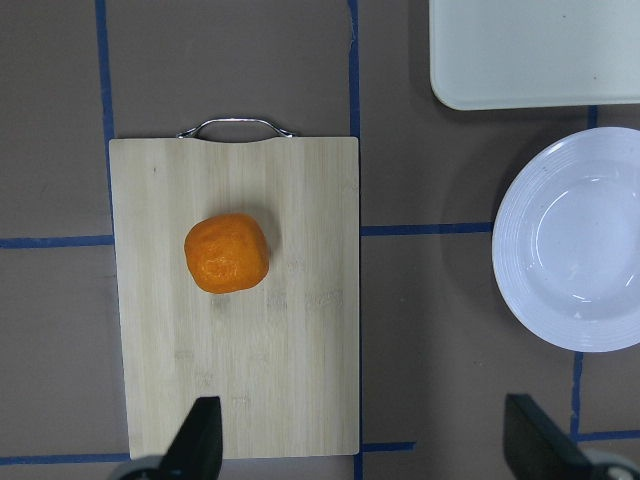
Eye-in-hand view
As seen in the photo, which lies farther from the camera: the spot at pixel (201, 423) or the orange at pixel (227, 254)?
The orange at pixel (227, 254)
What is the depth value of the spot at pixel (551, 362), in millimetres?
495 mm
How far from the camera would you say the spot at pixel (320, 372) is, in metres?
0.479 m
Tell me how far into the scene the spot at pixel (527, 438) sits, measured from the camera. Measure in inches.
5.1 in
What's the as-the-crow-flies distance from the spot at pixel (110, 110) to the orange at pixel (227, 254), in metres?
0.187 m
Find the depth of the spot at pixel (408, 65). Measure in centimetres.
44.8 cm
